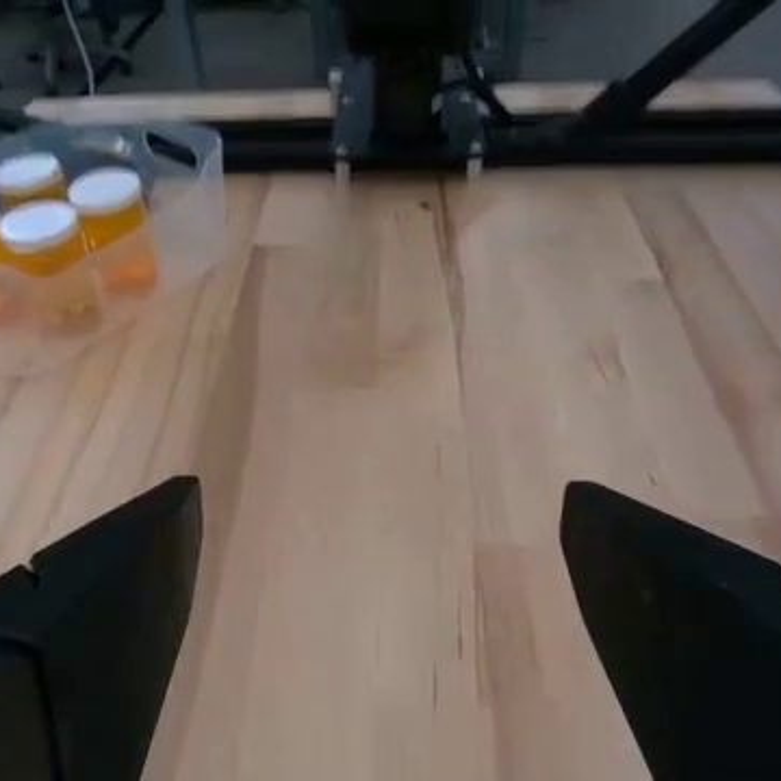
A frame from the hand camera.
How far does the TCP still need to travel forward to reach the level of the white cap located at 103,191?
35.5cm
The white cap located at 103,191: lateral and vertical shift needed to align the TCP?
15.4cm to the left; 2.7cm up
